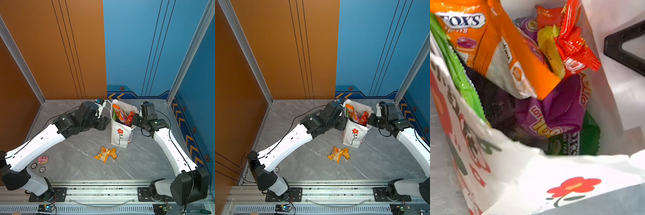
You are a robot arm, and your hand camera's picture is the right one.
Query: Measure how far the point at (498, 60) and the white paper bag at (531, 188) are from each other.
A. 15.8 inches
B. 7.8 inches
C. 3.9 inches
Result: C. 3.9 inches
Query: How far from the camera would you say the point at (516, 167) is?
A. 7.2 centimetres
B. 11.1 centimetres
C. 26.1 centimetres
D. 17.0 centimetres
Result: D. 17.0 centimetres
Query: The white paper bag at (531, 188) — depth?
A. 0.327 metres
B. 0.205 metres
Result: B. 0.205 metres
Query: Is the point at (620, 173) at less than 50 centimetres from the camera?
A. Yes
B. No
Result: A. Yes
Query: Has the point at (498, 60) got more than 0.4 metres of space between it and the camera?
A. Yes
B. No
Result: B. No
